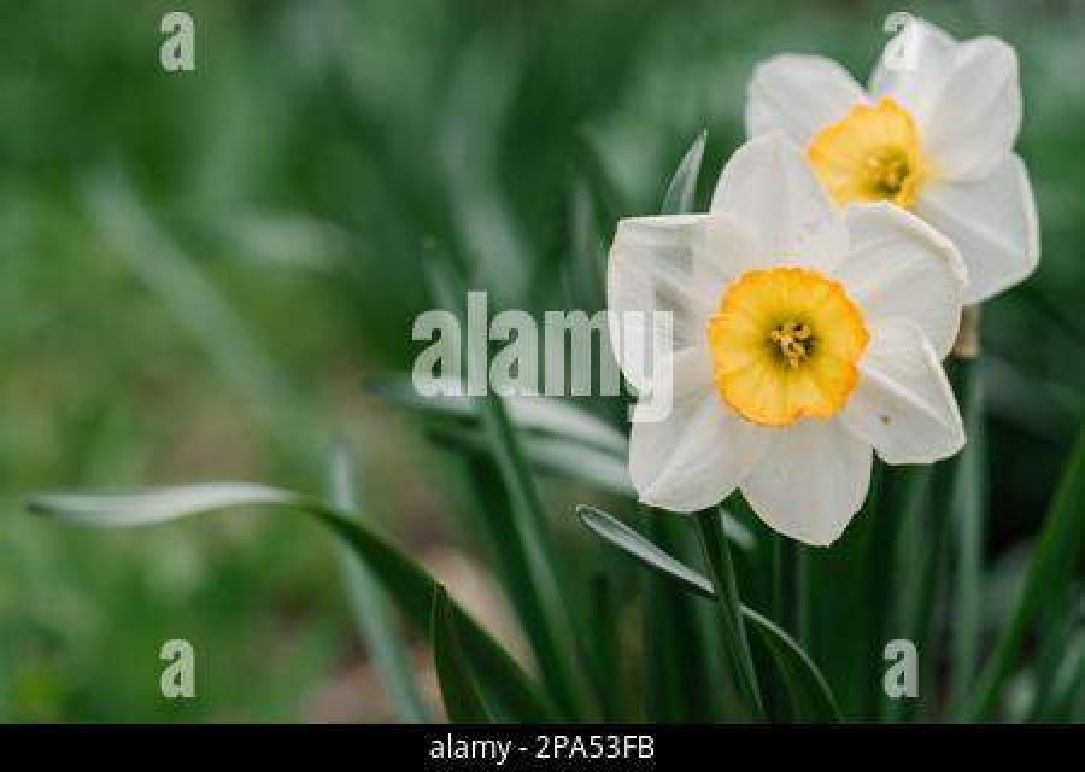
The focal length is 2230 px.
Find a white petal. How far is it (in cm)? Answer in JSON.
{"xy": [657, 290], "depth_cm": 42.0}
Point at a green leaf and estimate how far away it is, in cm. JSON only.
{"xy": [343, 527], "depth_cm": 47.9}
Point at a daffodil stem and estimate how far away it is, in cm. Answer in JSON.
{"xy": [729, 606], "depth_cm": 43.1}
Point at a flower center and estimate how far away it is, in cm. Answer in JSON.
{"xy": [787, 346], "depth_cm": 41.5}
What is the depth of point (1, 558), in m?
0.70
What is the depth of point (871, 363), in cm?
41.5
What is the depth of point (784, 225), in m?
0.42
